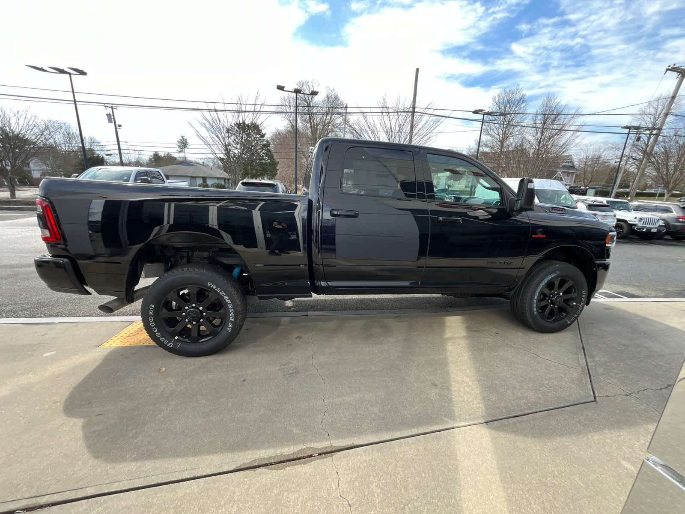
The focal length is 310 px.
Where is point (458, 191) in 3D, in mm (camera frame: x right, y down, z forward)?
(1201, -674, 3174)

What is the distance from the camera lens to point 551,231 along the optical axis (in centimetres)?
329

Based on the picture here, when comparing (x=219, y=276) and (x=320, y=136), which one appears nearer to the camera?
(x=219, y=276)

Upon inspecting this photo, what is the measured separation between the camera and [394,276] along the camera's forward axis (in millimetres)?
3123

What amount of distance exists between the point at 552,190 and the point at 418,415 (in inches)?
501

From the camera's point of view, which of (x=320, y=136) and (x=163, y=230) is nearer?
(x=163, y=230)

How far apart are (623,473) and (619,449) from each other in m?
0.23

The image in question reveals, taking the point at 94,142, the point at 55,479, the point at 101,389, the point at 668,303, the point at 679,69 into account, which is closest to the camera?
the point at 55,479

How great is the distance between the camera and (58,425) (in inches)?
80.2

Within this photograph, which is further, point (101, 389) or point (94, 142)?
point (94, 142)

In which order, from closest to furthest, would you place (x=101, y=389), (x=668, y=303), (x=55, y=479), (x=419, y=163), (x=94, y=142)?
(x=55, y=479)
(x=101, y=389)
(x=419, y=163)
(x=668, y=303)
(x=94, y=142)

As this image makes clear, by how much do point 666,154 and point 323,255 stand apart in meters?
37.8

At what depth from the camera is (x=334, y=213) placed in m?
2.86

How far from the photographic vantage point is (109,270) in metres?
2.65

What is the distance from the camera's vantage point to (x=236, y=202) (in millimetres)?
2654

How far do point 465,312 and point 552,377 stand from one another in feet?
4.77

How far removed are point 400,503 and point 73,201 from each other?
3.11 m

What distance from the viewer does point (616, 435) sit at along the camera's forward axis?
207 cm

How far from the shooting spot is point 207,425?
2.08m

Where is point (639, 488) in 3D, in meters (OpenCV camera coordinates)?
(0.91, 0.71, 0.94)

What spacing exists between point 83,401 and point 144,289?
44.0 inches

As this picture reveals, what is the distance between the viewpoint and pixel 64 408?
219 cm

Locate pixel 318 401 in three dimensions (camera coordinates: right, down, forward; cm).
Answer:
(-18, 109, 232)
